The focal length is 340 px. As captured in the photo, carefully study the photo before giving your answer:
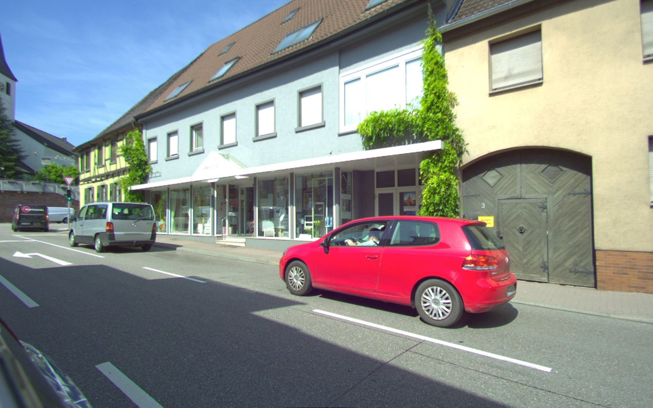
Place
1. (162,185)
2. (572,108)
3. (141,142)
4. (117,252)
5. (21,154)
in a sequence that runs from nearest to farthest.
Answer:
(572,108), (117,252), (162,185), (141,142), (21,154)

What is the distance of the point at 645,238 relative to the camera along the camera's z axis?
6.26 m

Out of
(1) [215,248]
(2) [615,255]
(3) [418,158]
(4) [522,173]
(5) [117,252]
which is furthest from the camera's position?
(1) [215,248]

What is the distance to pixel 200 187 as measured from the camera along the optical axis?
16334 millimetres

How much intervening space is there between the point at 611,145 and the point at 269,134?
1042 centimetres

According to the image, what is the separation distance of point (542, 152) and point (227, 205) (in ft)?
40.9

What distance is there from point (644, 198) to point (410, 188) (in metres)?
5.70

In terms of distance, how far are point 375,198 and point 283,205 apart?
3756 mm

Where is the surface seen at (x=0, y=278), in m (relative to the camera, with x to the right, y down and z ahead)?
(-7.22, 1.65, 7.63)

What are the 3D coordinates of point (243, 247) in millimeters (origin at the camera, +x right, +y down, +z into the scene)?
(-3233, 1768, 13998)

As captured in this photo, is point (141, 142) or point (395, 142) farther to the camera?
point (141, 142)

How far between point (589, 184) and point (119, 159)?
2391 centimetres

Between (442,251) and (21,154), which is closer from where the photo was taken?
(442,251)

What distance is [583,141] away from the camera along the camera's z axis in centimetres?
687

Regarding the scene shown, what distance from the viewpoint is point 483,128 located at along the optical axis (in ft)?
26.7

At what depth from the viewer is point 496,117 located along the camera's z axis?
26.2ft

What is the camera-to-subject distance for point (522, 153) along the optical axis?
25.8 feet

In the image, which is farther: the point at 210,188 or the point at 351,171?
the point at 210,188

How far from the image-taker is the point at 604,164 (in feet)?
21.9

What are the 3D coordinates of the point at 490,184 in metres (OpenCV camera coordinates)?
(4.12, -0.43, 8.27)

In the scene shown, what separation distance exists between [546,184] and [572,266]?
1.79 metres

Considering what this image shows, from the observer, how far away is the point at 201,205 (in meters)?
17.6

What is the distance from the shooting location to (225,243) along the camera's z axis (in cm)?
1474
